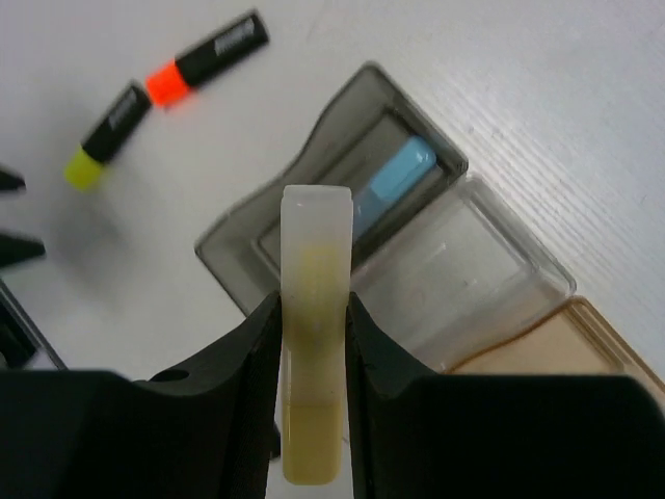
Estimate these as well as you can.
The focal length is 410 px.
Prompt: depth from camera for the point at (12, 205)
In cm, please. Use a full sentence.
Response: From the lens, the point at (12, 205) is about 39.9 cm away.

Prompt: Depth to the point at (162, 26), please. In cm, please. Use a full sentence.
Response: The camera sees the point at (162, 26) at a depth of 32.4 cm.

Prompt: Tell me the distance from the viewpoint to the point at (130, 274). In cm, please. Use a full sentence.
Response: The point at (130, 274) has a depth from the camera of 36.4 cm.

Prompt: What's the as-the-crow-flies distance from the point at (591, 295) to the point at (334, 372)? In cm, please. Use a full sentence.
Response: The direct distance between the point at (591, 295) and the point at (334, 372) works out to 19.5 cm.

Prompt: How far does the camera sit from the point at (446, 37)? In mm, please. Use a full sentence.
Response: Measured from the camera, the point at (446, 37) is 263 mm away.

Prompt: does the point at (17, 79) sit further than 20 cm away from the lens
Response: yes

